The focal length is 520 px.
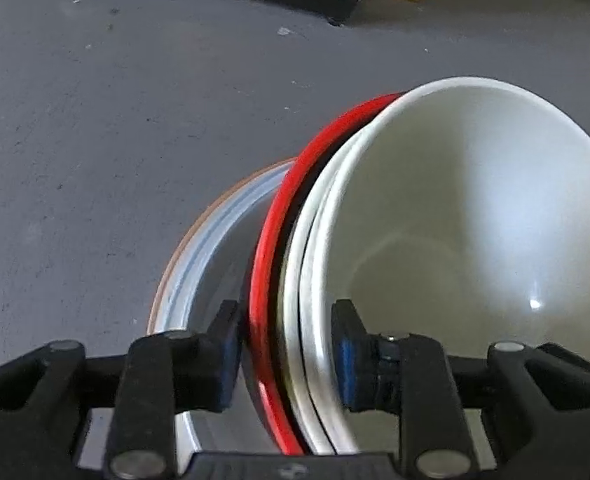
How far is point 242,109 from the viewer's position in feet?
0.899

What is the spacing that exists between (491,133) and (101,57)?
0.640 feet

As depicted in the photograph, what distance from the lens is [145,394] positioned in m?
0.080

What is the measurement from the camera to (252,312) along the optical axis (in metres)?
0.134

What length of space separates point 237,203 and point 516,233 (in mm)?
116

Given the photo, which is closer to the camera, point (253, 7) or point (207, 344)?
point (207, 344)

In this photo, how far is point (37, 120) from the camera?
230 millimetres

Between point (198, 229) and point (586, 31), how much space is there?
1.469 feet

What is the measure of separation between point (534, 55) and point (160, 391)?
1.373ft

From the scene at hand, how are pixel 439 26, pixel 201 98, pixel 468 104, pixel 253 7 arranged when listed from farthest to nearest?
pixel 439 26
pixel 253 7
pixel 201 98
pixel 468 104

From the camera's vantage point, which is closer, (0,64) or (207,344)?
(207,344)

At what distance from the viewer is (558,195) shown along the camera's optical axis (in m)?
0.187

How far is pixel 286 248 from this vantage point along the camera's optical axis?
14.0 centimetres

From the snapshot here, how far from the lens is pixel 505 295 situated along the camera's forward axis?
20.9 centimetres

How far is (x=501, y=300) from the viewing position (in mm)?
209

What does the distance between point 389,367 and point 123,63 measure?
0.219m

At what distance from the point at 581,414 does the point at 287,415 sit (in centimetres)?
7.8

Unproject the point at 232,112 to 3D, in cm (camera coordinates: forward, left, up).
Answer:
(27.1, 3.3, 6.7)

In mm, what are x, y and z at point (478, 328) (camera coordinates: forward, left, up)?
(209, -76, -38)

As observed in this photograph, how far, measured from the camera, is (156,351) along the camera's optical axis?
0.312 ft

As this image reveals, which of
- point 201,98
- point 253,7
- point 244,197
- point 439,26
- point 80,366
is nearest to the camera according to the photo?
point 80,366

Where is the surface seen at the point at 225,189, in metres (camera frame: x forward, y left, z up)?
(0.261, 0.035, 0.025)

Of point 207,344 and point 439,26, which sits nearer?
point 207,344
